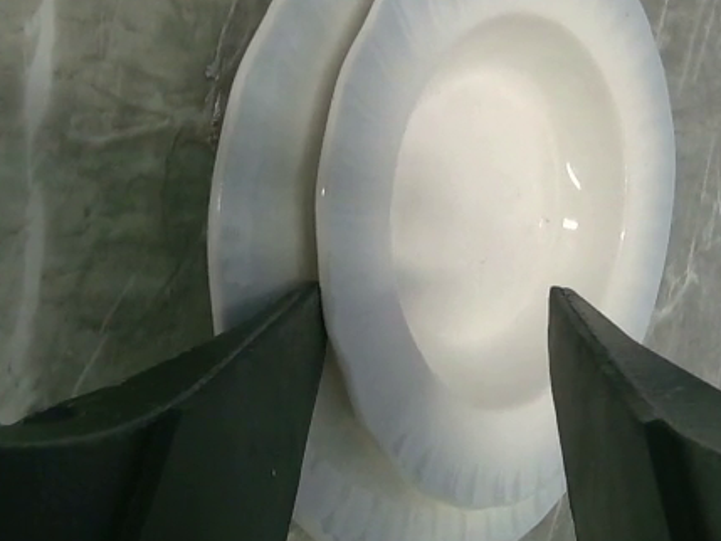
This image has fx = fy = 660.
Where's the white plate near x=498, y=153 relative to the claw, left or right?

Right.

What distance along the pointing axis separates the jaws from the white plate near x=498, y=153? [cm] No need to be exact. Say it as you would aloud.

Eight centimetres.

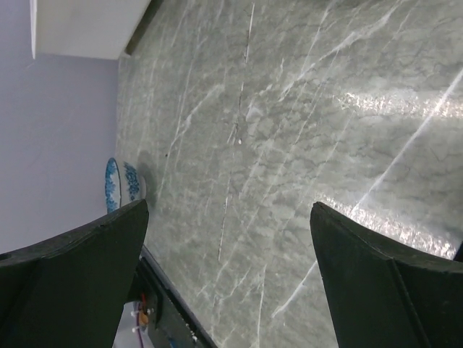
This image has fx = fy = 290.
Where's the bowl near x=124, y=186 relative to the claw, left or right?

Left.

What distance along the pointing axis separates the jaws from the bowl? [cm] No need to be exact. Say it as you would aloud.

Twenty-one centimetres.

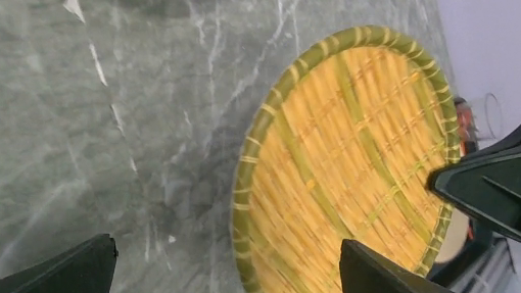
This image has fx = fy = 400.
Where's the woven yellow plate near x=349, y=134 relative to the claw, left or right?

Right.

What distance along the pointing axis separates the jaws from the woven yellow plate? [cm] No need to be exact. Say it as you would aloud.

Nine centimetres.

